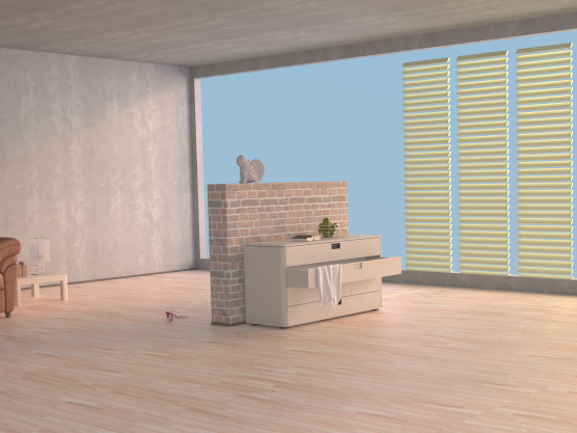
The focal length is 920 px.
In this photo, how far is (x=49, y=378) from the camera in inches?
205

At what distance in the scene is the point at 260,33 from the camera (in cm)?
886

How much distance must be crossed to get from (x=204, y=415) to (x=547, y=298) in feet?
14.7

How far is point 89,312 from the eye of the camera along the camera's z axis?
7.88m

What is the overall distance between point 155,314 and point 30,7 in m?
2.62

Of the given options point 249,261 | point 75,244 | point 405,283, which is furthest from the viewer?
point 75,244

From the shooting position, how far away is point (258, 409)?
432 cm

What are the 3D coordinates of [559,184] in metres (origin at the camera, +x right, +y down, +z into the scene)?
(2.43, -0.29, 8.12)

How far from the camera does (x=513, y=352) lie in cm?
549

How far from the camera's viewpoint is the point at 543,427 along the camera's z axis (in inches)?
151

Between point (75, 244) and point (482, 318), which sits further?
point (75, 244)

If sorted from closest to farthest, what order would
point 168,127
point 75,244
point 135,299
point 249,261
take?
point 249,261, point 135,299, point 75,244, point 168,127

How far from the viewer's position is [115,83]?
34.7 ft

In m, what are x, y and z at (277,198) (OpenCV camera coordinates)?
(-0.08, -0.14, 7.21)

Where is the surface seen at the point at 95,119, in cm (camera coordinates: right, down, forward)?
(-212, -106, 1037)

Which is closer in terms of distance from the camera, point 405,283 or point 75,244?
point 405,283

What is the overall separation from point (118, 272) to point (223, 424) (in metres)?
6.73

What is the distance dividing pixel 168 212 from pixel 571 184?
5.01 meters

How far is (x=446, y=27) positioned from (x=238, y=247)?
3.23m

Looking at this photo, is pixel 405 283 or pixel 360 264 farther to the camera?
pixel 405 283

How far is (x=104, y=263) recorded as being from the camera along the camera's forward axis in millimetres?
10458

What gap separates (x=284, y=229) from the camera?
727 centimetres

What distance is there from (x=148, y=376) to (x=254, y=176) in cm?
234
